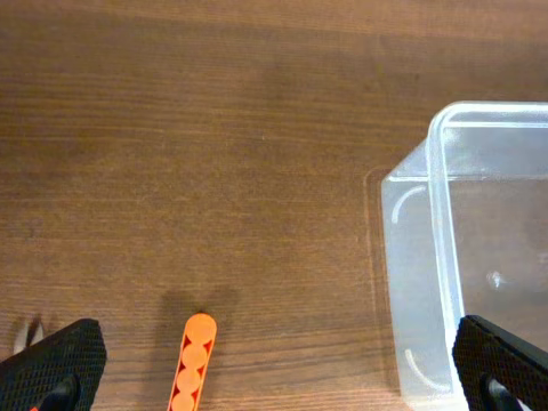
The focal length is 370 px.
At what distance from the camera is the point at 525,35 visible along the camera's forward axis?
0.332 m

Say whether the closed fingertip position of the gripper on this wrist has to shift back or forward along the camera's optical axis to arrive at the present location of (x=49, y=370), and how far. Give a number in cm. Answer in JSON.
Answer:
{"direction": "back", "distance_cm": 2.0}

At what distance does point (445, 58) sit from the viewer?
0.317m

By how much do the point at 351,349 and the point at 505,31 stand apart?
313 mm

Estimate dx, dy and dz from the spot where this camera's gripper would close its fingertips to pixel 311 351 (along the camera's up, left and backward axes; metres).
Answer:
(-0.065, -0.024, -0.156)

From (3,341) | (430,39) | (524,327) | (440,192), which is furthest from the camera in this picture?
(430,39)

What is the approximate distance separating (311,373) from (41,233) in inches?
8.07

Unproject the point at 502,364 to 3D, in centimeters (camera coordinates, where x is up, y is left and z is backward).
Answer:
(-3.3, -4.7, -7.5)

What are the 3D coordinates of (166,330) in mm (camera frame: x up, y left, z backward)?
(-83, 71, -245)

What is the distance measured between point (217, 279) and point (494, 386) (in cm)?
19.7

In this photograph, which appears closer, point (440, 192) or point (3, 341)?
point (440, 192)

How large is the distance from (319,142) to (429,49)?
0.447ft

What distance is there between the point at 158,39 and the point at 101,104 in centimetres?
7.0

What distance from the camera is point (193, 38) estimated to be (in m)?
0.298

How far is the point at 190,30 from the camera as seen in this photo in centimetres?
29.9

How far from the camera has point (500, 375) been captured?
2.99 inches

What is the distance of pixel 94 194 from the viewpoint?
0.858ft

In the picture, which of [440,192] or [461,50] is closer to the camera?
[440,192]

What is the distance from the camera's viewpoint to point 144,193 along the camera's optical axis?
0.265m

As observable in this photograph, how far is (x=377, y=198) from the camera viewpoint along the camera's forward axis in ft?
0.923

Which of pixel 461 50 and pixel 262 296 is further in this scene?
pixel 461 50

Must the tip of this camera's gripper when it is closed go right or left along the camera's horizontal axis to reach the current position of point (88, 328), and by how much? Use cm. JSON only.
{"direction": "left", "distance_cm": 4.6}

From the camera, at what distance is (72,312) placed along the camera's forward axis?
0.243 meters

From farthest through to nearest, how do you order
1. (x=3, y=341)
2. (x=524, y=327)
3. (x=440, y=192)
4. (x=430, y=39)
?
(x=430, y=39) > (x=524, y=327) > (x=3, y=341) > (x=440, y=192)

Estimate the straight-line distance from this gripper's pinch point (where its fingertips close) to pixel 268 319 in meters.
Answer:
0.164

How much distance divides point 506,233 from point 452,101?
117 millimetres

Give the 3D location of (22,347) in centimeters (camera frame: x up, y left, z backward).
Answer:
(-9.0, 15.9, -23.5)
